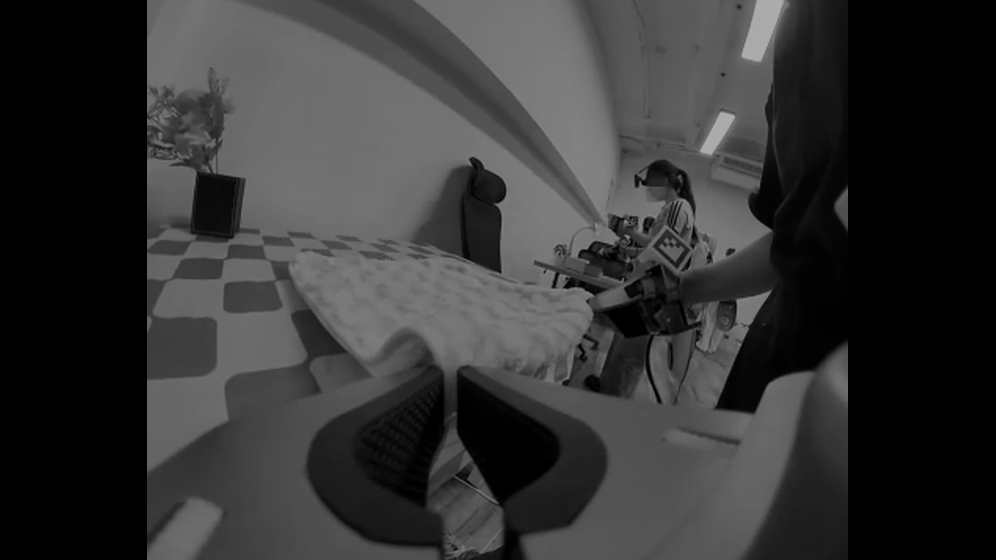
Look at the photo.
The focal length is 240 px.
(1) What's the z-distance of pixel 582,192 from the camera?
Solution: About 8.0 feet.
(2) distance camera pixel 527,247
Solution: About 6.2 feet.
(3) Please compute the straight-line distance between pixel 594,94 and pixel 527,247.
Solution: About 5.5 feet.
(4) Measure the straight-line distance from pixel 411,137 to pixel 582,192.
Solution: About 7.1 feet.
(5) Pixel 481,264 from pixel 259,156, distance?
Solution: About 2.9 feet.
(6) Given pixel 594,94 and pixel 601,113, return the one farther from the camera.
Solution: Pixel 601,113.
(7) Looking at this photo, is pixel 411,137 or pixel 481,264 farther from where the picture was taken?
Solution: Pixel 481,264.
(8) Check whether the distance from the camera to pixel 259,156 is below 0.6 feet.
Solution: No.
